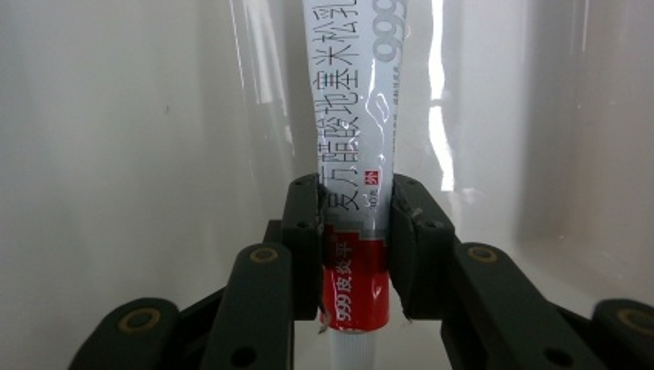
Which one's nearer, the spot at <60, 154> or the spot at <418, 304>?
The spot at <418, 304>.
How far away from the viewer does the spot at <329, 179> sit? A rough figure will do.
4 inches.
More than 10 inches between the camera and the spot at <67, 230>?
No.
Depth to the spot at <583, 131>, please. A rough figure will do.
6 inches.
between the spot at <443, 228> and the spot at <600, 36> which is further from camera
The spot at <600, 36>.
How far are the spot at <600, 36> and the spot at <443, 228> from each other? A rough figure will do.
5 inches.
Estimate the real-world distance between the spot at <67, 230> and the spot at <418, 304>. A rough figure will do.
7 inches.
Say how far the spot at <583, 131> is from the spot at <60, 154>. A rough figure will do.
10 inches.
